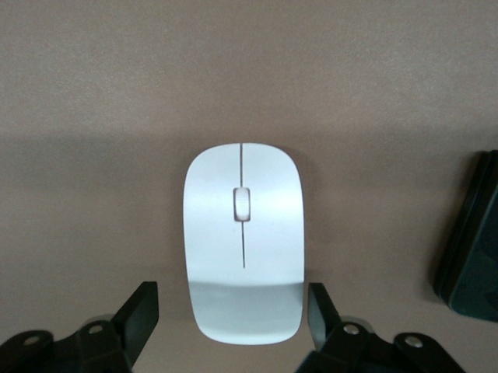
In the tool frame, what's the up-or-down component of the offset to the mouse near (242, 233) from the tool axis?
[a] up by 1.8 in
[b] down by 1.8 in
[a]
